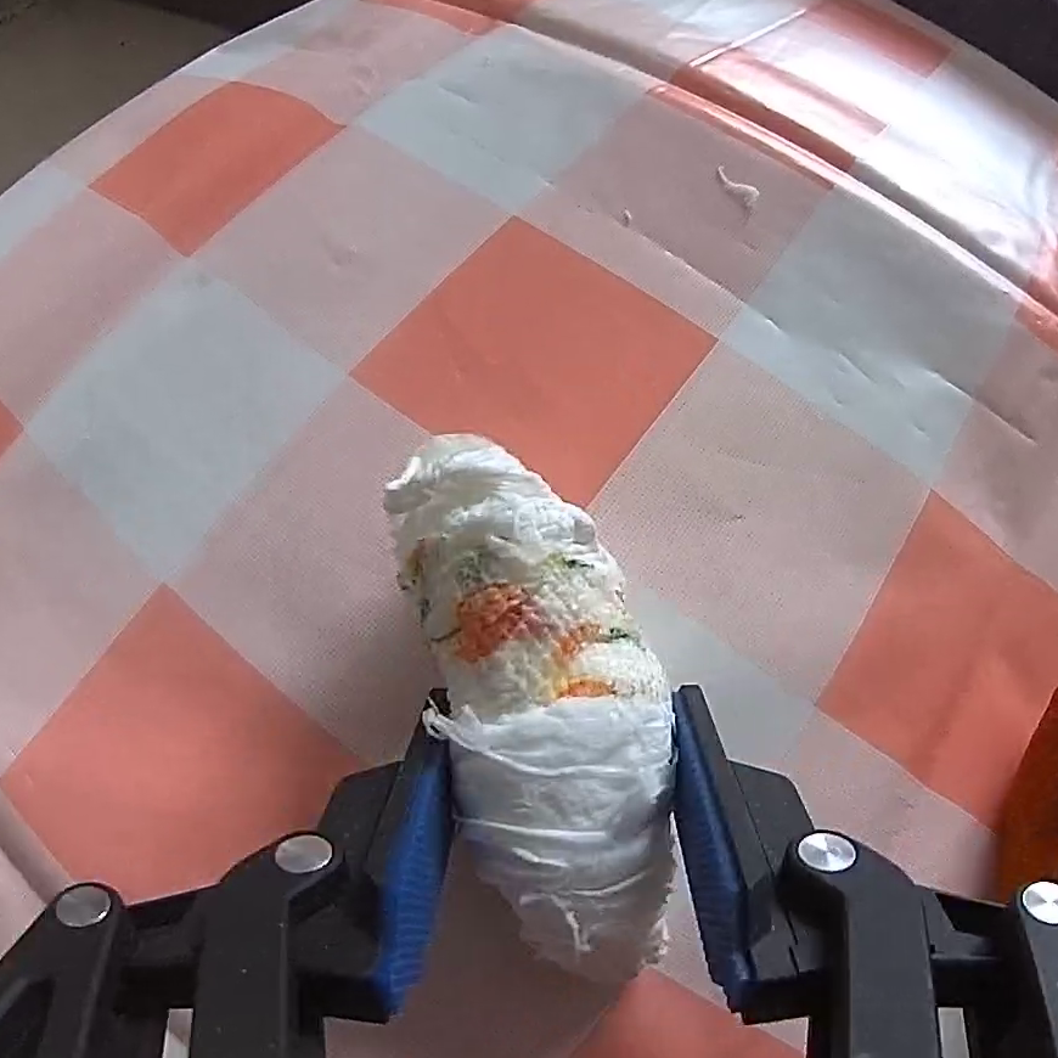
Give the pixel coordinates of an orange-and-white checked tablecloth. Format: JSON
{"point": [533, 345]}
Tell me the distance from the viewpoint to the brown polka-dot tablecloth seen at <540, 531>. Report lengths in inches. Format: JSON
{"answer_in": null}
Could you tell me the width of the crumpled white tissue wad (inches)? Format: JSON
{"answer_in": 1.3}
